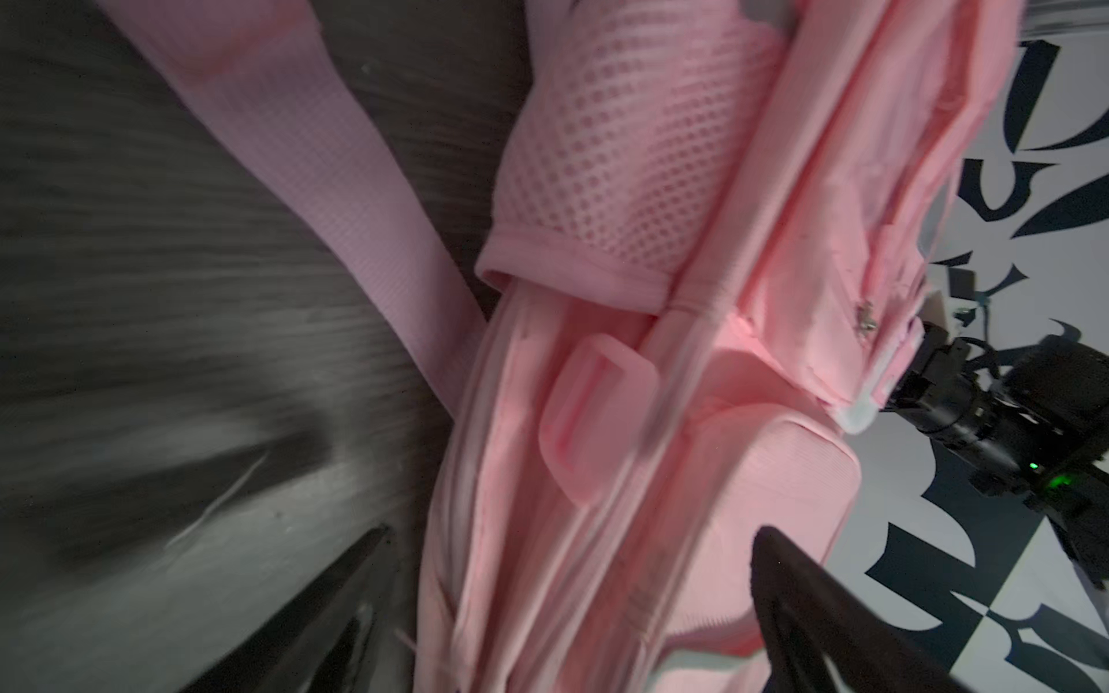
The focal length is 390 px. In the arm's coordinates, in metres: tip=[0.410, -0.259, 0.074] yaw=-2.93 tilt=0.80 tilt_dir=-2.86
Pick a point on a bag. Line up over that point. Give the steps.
Bag: at (729, 164)
Spot straight below the gripper: (554, 548)
Error right in the image ≈ 0.043 m
Error up in the image ≈ 0.082 m
Image right, in the arm's axes = (cos(yaw), sin(yaw)) = (cos(-2.93), sin(-2.93)) = (-0.978, -0.210)
Image up, in the arm's axes = (-sin(yaw), cos(yaw)) = (0.210, -0.978)
Move = error right * image right + error up * image up = 0.043 * (-0.978, -0.210) + 0.082 * (0.210, -0.978) = (-0.025, -0.089) m
Target = tip + move = (0.410, -0.259) + (-0.025, -0.089) = (0.385, -0.348) m
Length of the move = sqrt((-0.025)^2 + (-0.089)^2) = 0.092 m
Lined up to begin with (within 0.02 m)? 0.092 >= 0.02, so no
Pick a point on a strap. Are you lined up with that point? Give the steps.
Strap: at (240, 53)
Spot straight below the gripper: (554, 548)
Error right in the image ≈ -0.029 m
Error up in the image ≈ 0.098 m
Image right, in the arm's axes = (cos(yaw), sin(yaw)) = (cos(-2.93), sin(-2.93)) = (-0.978, -0.210)
Image up, in the arm's axes = (-sin(yaw), cos(yaw)) = (0.210, -0.978)
Move = error right * image right + error up * image up = -0.029 * (-0.978, -0.210) + 0.098 * (0.210, -0.978) = (0.049, -0.090) m
Target = tip + move = (0.410, -0.259) + (0.049, -0.090) = (0.459, -0.349) m
Length of the move = sqrt(0.049^2 + (-0.090)^2) = 0.102 m
Lined up (within 0.02 m)? 0.102 >= 0.02, so no
